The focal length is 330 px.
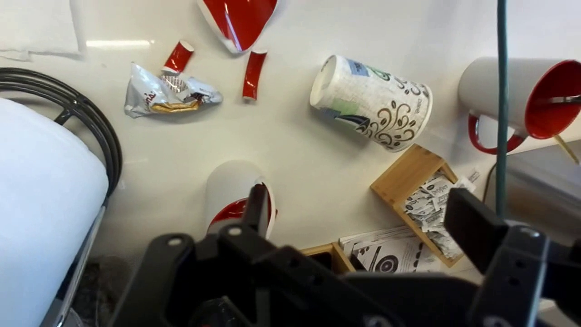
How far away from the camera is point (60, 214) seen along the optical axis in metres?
0.22

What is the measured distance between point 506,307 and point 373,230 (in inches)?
17.96

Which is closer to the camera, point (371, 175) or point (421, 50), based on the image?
point (421, 50)

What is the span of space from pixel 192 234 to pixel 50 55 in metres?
0.24

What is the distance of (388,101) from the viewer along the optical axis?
1.149 feet

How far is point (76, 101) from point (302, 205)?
11.21 inches

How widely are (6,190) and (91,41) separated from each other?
0.18 m

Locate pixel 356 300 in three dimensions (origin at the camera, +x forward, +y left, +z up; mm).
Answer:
(75, -14, -30)

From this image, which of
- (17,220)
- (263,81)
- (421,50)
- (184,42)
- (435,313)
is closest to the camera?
(435,313)

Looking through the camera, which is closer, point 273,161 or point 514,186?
point 273,161

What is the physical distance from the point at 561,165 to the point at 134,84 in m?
0.56

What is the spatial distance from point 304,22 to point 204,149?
0.592 feet

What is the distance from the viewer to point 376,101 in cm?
34.9

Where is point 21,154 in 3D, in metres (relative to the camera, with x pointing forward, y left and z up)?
(0.217, 0.177, 0.007)

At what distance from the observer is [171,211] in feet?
1.33

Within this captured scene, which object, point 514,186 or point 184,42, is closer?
point 184,42

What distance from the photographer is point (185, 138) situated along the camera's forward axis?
374mm

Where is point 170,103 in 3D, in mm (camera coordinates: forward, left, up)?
(322, 118, 59)

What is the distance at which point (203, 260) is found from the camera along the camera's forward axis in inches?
4.31

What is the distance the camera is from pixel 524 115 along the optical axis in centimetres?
36.1

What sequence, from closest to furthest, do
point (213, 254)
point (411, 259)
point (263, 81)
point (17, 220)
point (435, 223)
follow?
point (213, 254), point (17, 220), point (263, 81), point (435, 223), point (411, 259)

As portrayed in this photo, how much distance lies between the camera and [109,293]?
0.33 metres

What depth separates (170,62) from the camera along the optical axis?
0.34 metres
